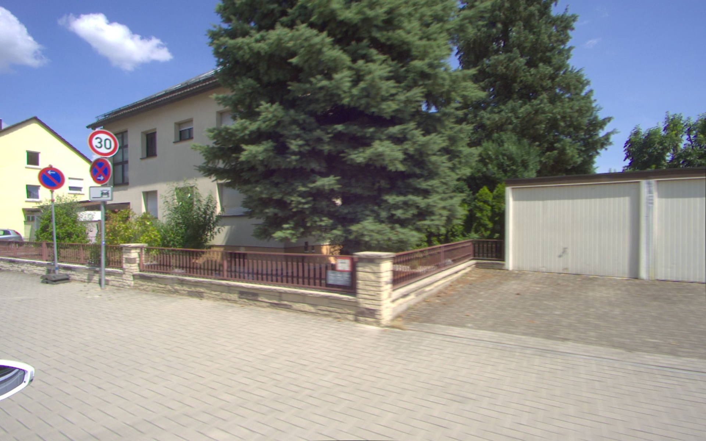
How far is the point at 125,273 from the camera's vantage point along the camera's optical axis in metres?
8.47

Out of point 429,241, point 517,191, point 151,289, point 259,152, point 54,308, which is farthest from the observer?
point 429,241

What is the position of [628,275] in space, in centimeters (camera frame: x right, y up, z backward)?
(631, -106, -829)

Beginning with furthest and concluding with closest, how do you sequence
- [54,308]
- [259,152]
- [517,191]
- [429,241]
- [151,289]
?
1. [429,241]
2. [517,191]
3. [151,289]
4. [54,308]
5. [259,152]

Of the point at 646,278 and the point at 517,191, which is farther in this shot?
the point at 517,191

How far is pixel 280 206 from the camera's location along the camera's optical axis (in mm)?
6809

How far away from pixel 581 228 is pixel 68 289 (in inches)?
486

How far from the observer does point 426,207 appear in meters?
6.95

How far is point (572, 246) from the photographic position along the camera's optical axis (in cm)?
888

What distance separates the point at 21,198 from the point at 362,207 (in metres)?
36.0

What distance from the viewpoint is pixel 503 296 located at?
270 inches

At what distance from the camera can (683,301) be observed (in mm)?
6141

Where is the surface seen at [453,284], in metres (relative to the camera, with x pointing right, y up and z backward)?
(2.24, -1.22, -8.05)

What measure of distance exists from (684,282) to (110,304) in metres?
11.7

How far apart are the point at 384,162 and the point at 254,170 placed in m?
3.05

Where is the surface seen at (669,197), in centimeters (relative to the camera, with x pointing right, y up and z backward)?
(690, 63, -790)

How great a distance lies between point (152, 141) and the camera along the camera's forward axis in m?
17.5

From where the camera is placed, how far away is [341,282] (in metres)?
5.49

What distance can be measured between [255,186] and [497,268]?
662 centimetres

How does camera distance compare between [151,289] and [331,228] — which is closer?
[331,228]

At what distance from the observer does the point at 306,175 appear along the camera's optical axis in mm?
6688

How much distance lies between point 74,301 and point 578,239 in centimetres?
1123

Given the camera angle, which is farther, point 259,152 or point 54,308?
point 54,308
